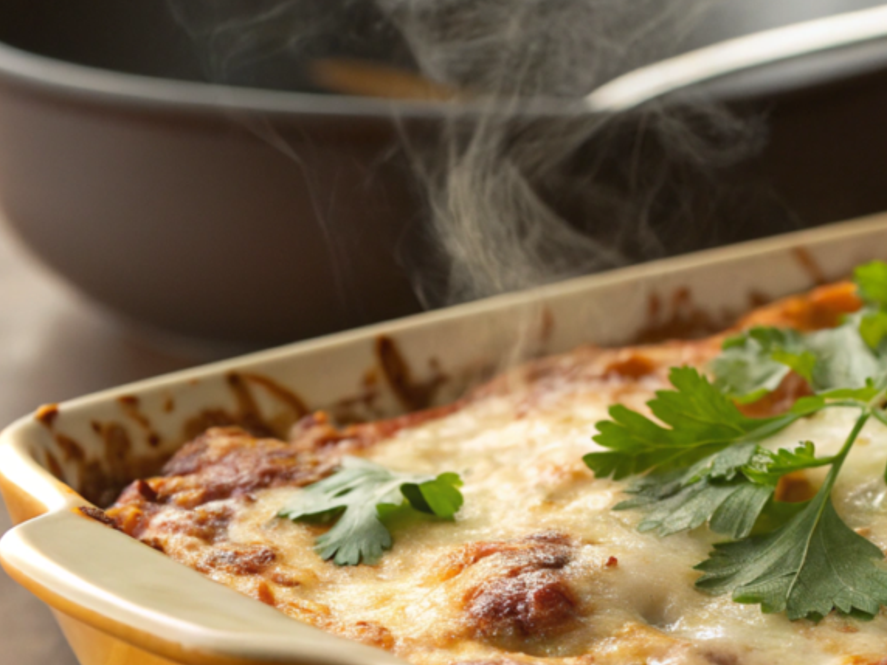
<question>Okay, the cilantro leaf located at 683,431 versus the baking dish handle located at 179,608: which one's closer to the camera?
[A] the baking dish handle
[B] the cilantro leaf</question>
<answer>A</answer>
<question>What's the as-the-crow-flies distance from the baking dish handle located at 179,608 to the cilantro leaf located at 683,431?
[A] 201 millimeters
[B] 761 millimeters
[C] 391 millimeters
[D] 103 millimeters</question>
<answer>D</answer>
<question>What's the end-to-end length of the cilantro leaf located at 683,431?
[A] 22 millimeters
[B] 41 millimeters</question>
<answer>B</answer>
